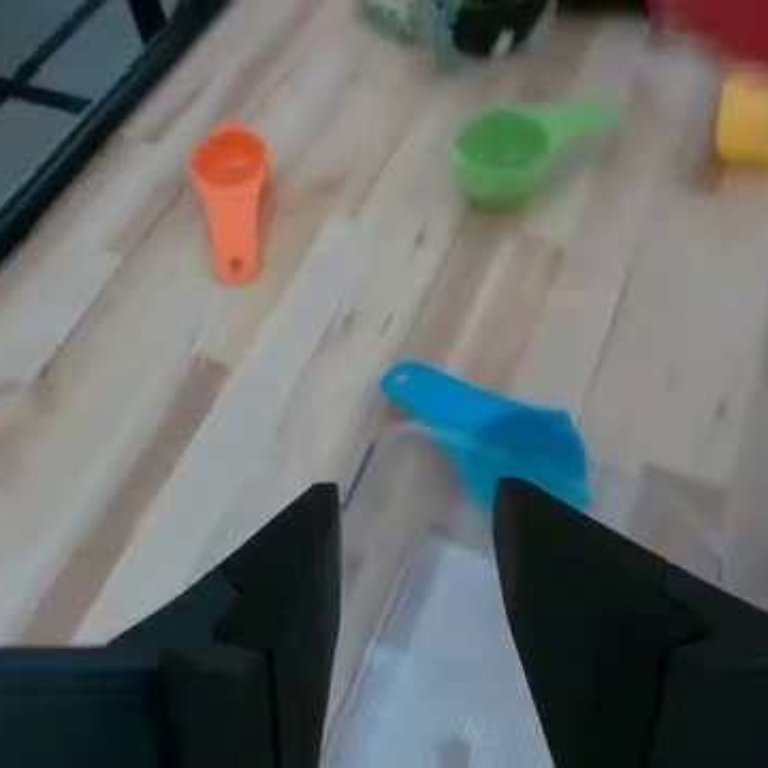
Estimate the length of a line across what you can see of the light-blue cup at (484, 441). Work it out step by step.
Real size ≈ 5.9 cm
Opposite edges: (468, 491), (500, 396)
Apparent size = √((500 - 468)² + (491 - 396)²) = 100 px
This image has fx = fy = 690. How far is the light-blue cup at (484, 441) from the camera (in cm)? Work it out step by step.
Depth = focal length × real size / apparent size = 690 × 5.9 / 100 = 40.7 cm
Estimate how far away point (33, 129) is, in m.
2.022
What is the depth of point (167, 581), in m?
0.404
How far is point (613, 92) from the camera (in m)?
0.574
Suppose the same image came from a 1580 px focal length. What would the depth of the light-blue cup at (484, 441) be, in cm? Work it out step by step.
Depth = focal length × real size / apparent size = 1580 × 5.9 / 100 = 93.2 cm
